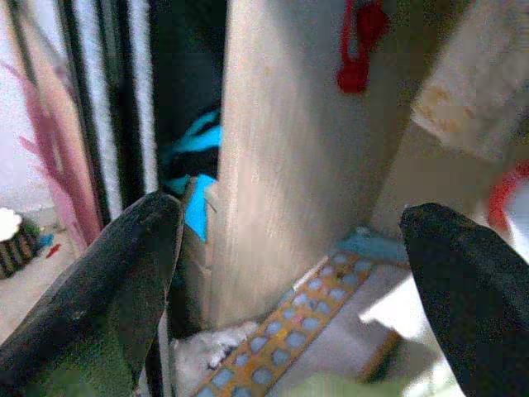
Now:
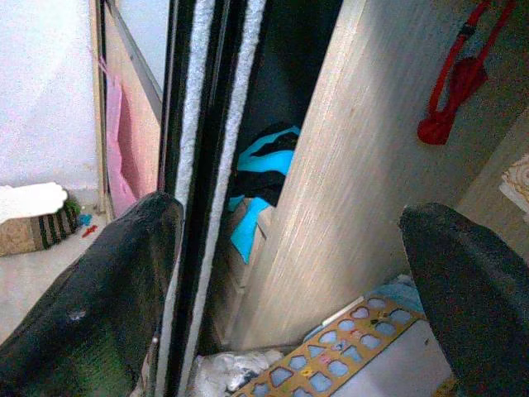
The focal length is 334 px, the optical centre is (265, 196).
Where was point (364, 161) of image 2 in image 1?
[293, 119]
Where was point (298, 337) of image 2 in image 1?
[272, 304]
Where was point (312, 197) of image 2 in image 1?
[249, 161]
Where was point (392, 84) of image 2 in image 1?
[300, 38]
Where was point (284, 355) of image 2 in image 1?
[260, 323]
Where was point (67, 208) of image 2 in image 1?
[24, 232]
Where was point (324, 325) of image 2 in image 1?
[295, 289]
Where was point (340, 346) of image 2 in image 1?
[310, 304]
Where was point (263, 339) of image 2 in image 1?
[237, 313]
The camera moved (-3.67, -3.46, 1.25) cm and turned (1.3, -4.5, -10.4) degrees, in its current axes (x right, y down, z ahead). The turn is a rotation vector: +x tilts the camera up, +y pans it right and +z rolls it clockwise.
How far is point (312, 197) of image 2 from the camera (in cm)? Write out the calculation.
Match in image 1: (249, 161)
Lens distortion: small
Corrected for the turn = (249, 161) rotated by (-1.3, 4.5, 10.4) degrees = (281, 169)
Parallax in x = 281 - 312 = -31 px
Pixels from centre = 281 - 265 = 16 px
Depth = (focal length × move right - pixels from centre × move ahead) / parallax = (334 × (-3.67) - 16 × 1.25) / (-31) = (-1225.78 - 20) / (-31) = -1245.78 / (-31) = 40.2 cm
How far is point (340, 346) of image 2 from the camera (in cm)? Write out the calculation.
Match in image 1: (310, 304)
Lens distortion: small
Corrected for the turn = (310, 304) rotated by (-1.3, 4.5, 10.4) degrees = (316, 323)
Parallax in x = 316 - 340 = -24 px
Pixels from centre = 316 - 265 = 51 px
Depth = (focal length × move right - pixels from centre × move ahead) / parallax = (334 × (-3.67) - 51 × 1.25) / (-24) = (-1225.78 - 63.75) / (-24) = -1289.53 / (-24) = 53.7 cm
